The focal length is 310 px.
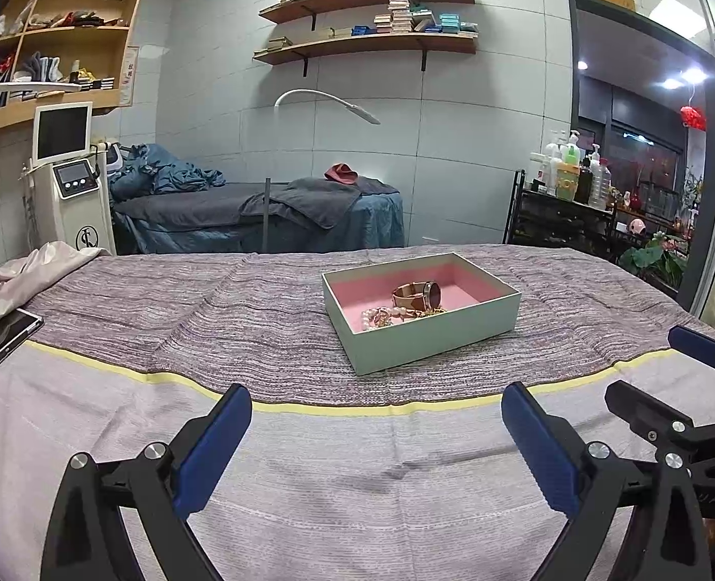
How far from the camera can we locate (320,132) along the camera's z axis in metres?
1.578

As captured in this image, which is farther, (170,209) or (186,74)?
(186,74)

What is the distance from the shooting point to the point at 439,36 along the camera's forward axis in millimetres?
1002

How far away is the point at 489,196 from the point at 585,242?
0.617 m

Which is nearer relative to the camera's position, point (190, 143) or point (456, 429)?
point (456, 429)

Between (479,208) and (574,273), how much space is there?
3.330 ft

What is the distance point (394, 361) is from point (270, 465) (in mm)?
157

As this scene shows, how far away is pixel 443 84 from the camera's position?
123.0 cm

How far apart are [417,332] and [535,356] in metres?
0.137

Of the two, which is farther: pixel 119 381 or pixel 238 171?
pixel 238 171

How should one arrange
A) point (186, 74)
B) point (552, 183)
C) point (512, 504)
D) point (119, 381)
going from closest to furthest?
point (512, 504), point (119, 381), point (552, 183), point (186, 74)

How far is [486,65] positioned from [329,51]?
82.6 centimetres

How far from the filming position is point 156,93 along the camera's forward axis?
194.9 centimetres

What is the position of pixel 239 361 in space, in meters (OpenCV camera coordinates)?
(-0.123, 0.072, 0.301)

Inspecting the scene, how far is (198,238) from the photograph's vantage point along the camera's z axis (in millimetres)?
1173

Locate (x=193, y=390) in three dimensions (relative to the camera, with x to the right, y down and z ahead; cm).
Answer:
(-14.9, 8.9, 24.5)

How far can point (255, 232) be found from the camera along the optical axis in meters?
1.044

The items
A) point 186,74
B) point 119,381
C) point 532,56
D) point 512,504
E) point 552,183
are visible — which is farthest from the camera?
point 186,74

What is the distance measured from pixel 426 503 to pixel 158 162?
2076mm

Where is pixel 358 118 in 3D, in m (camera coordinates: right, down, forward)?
(-0.005, -0.903, 1.468)

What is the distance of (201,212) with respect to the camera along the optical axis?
3.768 ft

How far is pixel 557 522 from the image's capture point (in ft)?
0.398

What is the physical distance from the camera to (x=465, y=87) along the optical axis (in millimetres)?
1194
